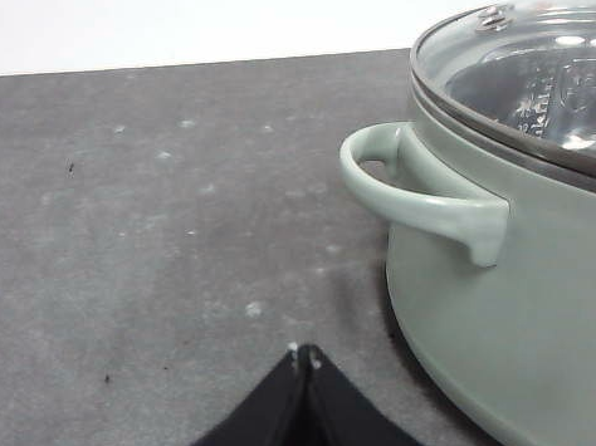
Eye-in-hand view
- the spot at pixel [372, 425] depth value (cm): 9
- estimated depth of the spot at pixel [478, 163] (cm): 19
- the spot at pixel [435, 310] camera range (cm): 23
